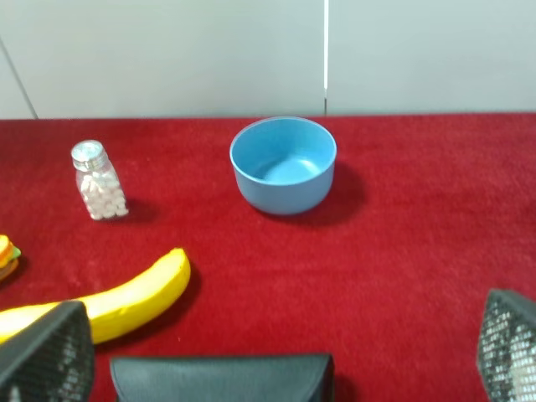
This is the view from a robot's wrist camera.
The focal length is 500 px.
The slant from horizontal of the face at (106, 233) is 0 deg.
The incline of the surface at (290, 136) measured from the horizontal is 85 deg.
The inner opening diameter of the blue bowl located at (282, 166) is 107 mm.
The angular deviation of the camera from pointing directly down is 46 deg.
